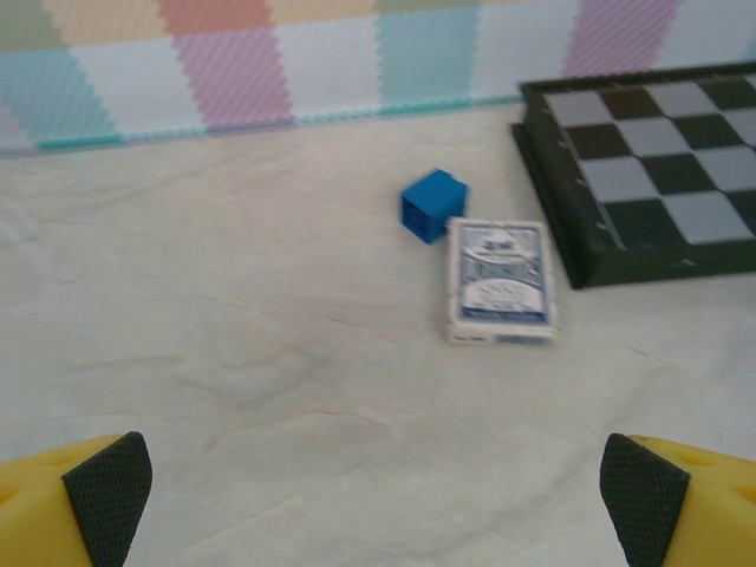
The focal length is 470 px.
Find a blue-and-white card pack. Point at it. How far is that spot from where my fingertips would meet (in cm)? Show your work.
Where the fingertips would meet: pixel (375, 460), depth ~ 9.3 cm
Blue-and-white card pack: pixel (502, 301), depth ~ 28.4 cm
Ahead = object depth - fingertip depth = 28.4 - 9.3 = 19.1 cm
Right of the fingertips ~ 8.0 cm
Down from the fingertips ~ -2.5 cm
Distance = sqrt(ahead**2 + right**2 + down**2) = sqrt(19.1**2 + 8.0**2 + (-2.5)**2) = 20.9 cm
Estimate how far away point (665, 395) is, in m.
0.264
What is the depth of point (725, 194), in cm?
29.7
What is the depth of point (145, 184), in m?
0.399
